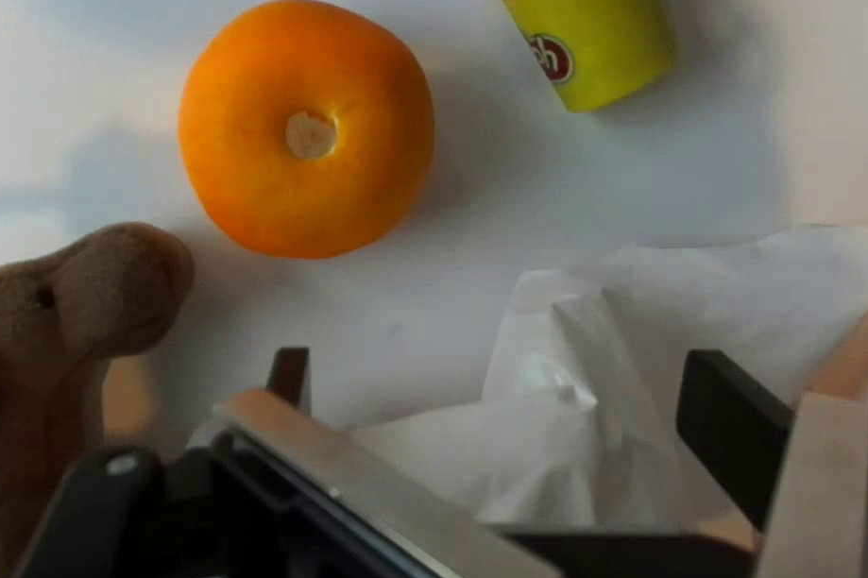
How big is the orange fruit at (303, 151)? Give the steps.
Physical span ≈ 7.5 cm
Opposite edges: (296, 257), (315, 1)
Span in pixels = √((315 - 296)² + (257 - 1)²) = 257 px
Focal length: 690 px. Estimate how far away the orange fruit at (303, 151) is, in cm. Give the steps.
Distance from the camera = focal length · physical span / span in pixels = 690 · 7.5 / 257 = 20.1 cm
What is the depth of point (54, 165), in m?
0.25
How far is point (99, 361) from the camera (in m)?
0.22
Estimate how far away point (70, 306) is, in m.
0.21
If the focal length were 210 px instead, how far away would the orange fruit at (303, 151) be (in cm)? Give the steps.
Distance from the camera = focal length · physical span / span in pixels = 210 · 7.5 / 257 = 6.1 cm
